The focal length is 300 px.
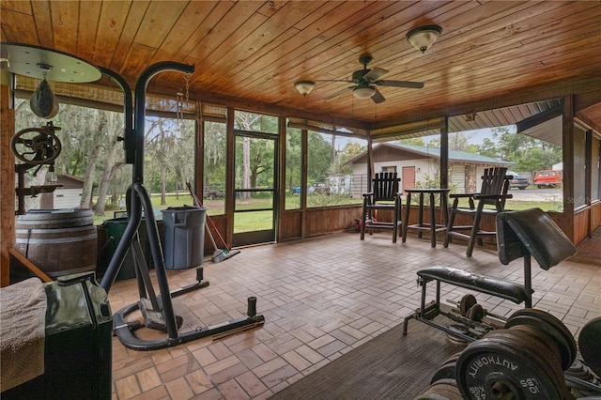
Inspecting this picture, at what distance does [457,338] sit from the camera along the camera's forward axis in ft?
6.58

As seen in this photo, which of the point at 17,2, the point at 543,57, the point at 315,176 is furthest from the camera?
the point at 315,176

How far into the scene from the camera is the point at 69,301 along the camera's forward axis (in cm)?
96

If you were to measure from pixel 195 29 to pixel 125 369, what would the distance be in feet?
8.90

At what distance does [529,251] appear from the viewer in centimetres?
177

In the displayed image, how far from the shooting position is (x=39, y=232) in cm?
268

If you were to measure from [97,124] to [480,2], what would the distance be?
4295mm

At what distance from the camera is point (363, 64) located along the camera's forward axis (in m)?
3.48

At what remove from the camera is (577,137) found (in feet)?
17.2

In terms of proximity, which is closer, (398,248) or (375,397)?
(375,397)

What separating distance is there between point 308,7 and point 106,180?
331 centimetres

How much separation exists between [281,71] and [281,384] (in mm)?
3402

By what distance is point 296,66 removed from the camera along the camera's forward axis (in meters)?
3.61

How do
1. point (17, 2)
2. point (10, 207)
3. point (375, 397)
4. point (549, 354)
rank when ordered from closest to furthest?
point (549, 354), point (375, 397), point (17, 2), point (10, 207)

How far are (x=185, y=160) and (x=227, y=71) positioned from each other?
150 cm

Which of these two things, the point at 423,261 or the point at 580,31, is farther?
the point at 423,261

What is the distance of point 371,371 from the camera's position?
69.2 inches

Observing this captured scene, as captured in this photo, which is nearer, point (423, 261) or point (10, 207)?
point (10, 207)

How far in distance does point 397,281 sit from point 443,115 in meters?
3.81

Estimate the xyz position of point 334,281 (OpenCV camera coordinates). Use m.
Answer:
(0.39, 0.91, 3.37)

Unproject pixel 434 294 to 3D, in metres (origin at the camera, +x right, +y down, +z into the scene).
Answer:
(1.31, 0.92, 2.92)

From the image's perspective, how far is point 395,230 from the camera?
18.0ft

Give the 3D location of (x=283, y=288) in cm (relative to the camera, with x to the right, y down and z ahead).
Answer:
(-18, 92, 312)
